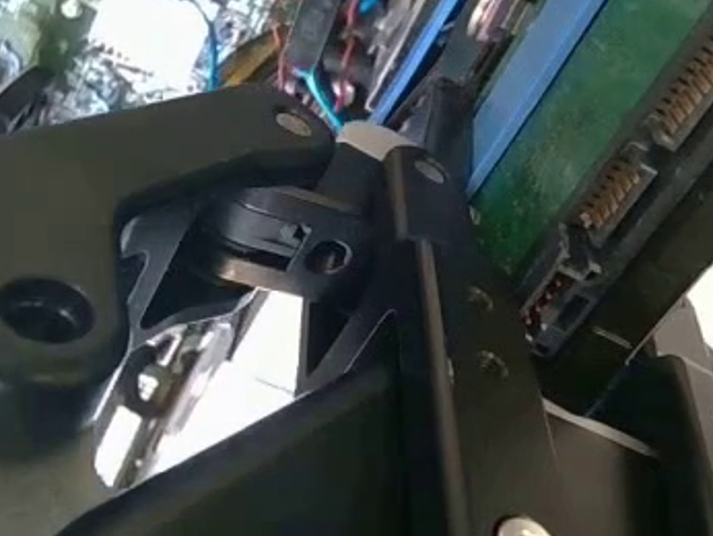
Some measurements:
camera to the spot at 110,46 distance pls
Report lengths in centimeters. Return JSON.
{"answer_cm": 37}
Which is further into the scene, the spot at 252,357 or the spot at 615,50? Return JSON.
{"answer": "spot at 252,357"}
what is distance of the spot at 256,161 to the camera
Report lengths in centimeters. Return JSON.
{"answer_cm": 10}
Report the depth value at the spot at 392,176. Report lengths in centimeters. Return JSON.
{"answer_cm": 11}
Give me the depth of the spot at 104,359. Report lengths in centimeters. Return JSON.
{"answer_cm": 7}
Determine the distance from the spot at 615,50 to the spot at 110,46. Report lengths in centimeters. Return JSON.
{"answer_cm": 31}
